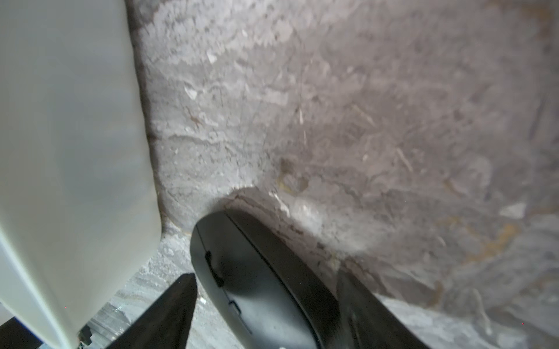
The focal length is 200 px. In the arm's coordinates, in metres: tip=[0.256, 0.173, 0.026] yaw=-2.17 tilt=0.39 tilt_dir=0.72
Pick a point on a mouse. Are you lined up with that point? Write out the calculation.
Mouse: at (276, 306)
Where the gripper would land: (269, 283)
Offset right in the picture ≈ 0.007 m
Offset up in the picture ≈ -0.001 m
Picture right, in the arm's axes = (cos(yaw), sin(yaw)) = (cos(-2.17), sin(-2.17)) = (-0.564, -0.826)
Picture up, in the arm's axes = (-sin(yaw), cos(yaw)) = (0.826, -0.564)
Move = offset right × picture right + offset up × picture up = 0.007 × (-0.564, -0.826) + (-0.001) × (0.826, -0.564) = (-0.005, -0.005) m
Target = tip + move = (0.256, 0.173) + (-0.005, -0.005) = (0.251, 0.168) m
Distance to move = √((-0.005)² + (-0.005)²) = 0.007 m
Lined up (within 0.02 m)? 0.007 < 0.02, so yes
